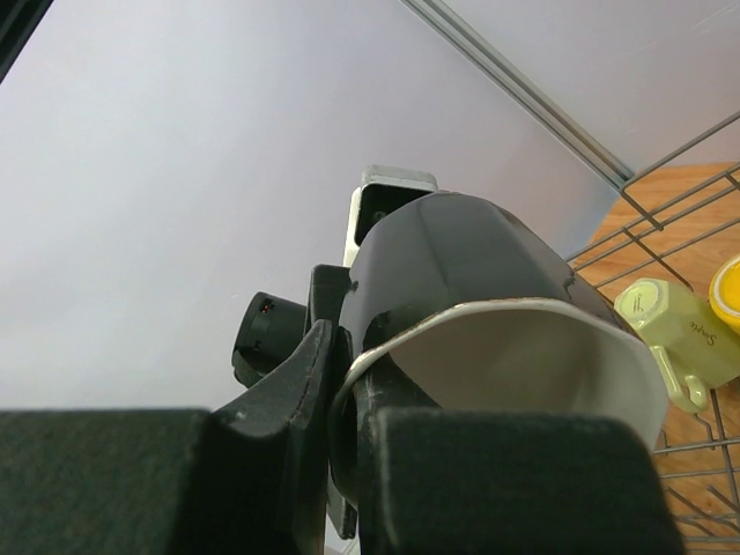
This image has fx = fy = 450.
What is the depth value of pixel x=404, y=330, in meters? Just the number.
0.090
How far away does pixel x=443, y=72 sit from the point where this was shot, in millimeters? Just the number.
786
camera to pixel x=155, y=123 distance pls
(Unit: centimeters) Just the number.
71.4
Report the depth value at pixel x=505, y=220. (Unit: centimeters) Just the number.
13.3
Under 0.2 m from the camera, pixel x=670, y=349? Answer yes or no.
no
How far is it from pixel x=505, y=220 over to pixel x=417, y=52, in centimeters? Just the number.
73.9
